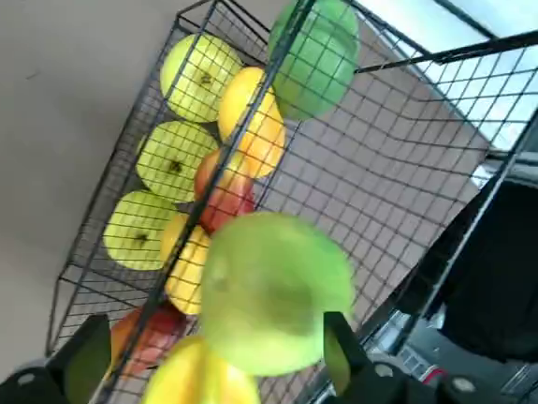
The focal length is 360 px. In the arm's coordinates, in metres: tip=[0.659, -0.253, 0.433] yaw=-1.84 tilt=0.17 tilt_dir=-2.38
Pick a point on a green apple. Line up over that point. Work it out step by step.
Green apple: at (276, 289)
Spot straight below the gripper: (216, 291)
Gap right in the image ≈ 0.027 m
Gap up in the image ≈ 0.005 m
Image right, in the arm's axes = (cos(yaw), sin(yaw)) = (cos(-1.84), sin(-1.84)) = (-0.266, -0.964)
Image up, in the arm's axes = (-sin(yaw), cos(yaw)) = (0.964, -0.266)
Move = gap right · image right + gap up · image up = 0.027 · (-0.266, -0.964) + 0.005 · (0.964, -0.266) = (-0.002, -0.027) m
Goal = tip + move = (0.659, -0.253) + (-0.002, -0.027) = (0.657, -0.280) m
Length of the move = √((-0.002)² + (-0.027)²) = 0.027 m
Lined up before moving (within 0.02 m)? 0.027 ≥ 0.02, so no
